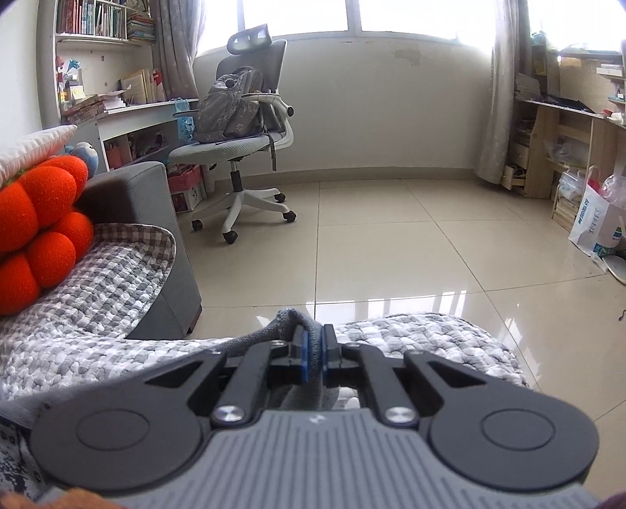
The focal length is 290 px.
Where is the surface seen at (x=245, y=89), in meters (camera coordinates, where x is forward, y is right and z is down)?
(1.190, -0.330, -0.813)

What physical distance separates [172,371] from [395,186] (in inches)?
76.08

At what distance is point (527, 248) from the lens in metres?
1.094

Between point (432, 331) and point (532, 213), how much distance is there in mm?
1706

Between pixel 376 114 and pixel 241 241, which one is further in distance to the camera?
pixel 376 114

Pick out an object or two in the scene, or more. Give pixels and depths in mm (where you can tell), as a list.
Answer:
- tiled floor (391, 242): 1225 mm
- white desk (129, 118): 1007 mm
- grey backpack (230, 106): 1181 mm
- white bag (594, 227)

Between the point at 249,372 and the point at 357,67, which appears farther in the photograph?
the point at 357,67

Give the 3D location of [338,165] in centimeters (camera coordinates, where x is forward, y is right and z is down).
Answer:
(196.4, 16.6, -66.1)

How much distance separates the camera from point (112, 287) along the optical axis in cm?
44.7

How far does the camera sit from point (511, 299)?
833 mm

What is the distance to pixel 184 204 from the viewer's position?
5.638 feet

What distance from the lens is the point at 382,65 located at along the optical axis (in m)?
1.589

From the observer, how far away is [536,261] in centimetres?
100.1

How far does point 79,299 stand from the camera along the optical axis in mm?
383

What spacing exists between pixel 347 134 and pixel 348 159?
0.579 feet

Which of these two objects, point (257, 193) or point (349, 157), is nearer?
point (257, 193)

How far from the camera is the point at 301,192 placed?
1.843 metres

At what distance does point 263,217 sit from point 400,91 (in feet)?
4.118
